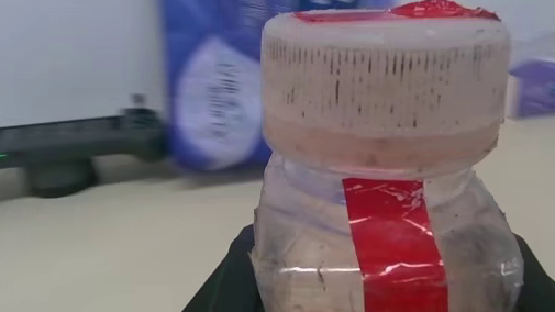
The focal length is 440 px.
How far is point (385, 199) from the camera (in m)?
0.06
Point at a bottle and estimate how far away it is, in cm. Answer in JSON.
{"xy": [388, 258], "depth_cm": 5.9}
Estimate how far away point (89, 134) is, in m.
0.40
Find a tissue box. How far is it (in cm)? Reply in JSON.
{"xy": [544, 87], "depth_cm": 60.5}
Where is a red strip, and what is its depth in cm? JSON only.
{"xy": [404, 285], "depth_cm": 5.7}
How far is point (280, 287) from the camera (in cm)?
6.2
